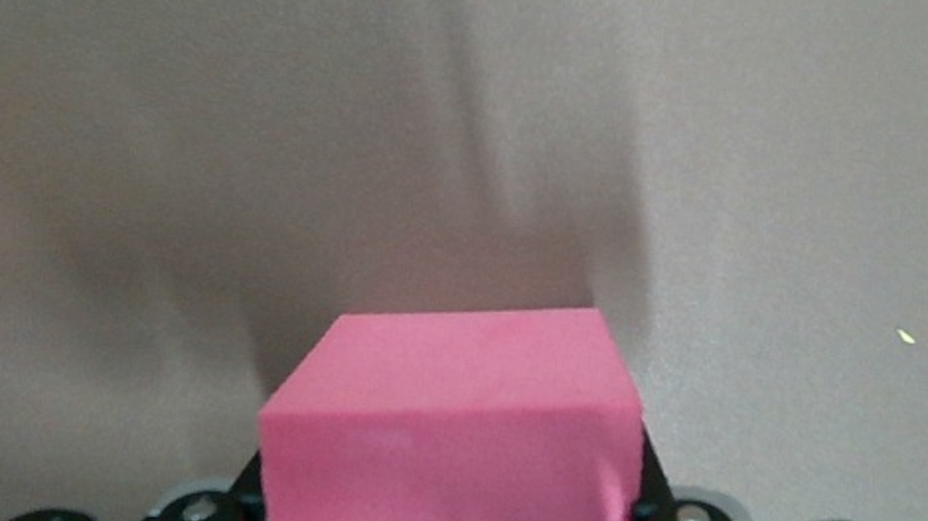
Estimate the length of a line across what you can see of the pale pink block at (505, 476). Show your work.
Real size ≈ 5.7 cm
Edges: (263, 476), (638, 476)
Size in pixels = 638 - 263 = 375 px
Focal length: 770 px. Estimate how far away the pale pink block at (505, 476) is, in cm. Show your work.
Depth = focal length × real size / size in pixels = 770 × 5.7 / 375 = 11.7 cm
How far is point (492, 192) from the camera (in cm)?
17.1
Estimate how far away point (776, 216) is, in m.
0.18
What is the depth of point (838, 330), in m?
0.18
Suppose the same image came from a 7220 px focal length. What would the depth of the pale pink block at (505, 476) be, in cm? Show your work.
Depth = focal length × real size / size in pixels = 7220 × 5.7 / 375 = 109.7 cm
